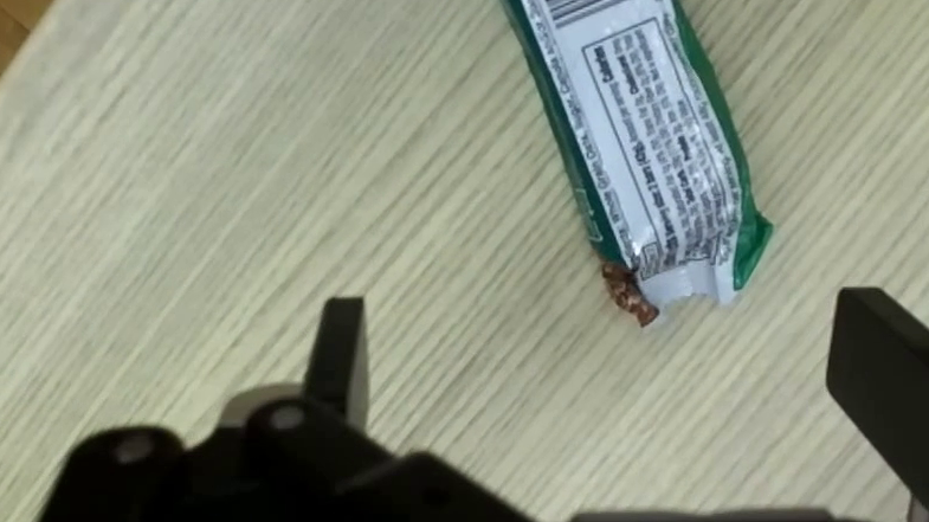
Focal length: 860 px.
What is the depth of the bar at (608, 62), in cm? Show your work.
Physical span ≈ 3.9 cm
Edges: (539, 91), (692, 28)
Apparent span = √((692 - 539)² + (91 - 28)²) = 165 px
Depth = focal length · physical span / apparent span = 860 · 3.9 / 165 = 20.3 cm
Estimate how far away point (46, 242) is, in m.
0.241
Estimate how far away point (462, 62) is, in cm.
23.0
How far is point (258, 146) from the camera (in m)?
0.235
